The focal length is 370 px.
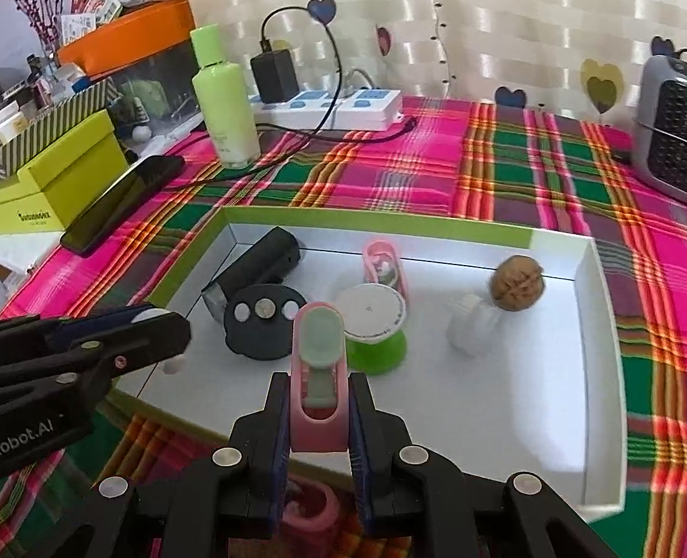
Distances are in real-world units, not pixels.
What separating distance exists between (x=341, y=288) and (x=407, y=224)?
55 mm

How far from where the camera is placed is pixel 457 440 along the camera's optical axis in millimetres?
151

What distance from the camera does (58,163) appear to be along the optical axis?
1.076 ft

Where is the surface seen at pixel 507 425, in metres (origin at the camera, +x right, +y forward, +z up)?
(0.077, 0.151, -0.066)

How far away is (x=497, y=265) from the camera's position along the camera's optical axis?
0.21 m

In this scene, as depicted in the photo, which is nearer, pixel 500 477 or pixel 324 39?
pixel 500 477

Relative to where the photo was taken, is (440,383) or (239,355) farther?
(239,355)

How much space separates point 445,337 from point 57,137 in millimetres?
487

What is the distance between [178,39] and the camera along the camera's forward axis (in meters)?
0.44

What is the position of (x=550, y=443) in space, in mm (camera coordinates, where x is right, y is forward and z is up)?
(97, 139, -74)

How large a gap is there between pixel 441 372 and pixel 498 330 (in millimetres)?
41

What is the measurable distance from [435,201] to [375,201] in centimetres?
4.7

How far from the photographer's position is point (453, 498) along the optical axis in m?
0.06

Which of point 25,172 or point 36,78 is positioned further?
point 36,78

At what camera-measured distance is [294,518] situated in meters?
0.12

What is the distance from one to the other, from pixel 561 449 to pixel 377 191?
0.23m

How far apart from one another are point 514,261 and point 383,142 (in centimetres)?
22.3

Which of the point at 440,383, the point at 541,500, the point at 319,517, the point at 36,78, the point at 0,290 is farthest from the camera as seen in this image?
the point at 0,290

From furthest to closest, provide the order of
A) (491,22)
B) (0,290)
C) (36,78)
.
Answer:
(0,290) > (36,78) > (491,22)

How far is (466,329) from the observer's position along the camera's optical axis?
0.553ft

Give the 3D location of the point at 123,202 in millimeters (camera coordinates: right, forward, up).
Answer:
(-228, 336, 83)

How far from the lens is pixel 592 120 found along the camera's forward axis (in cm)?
39.2

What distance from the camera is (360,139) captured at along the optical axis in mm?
358
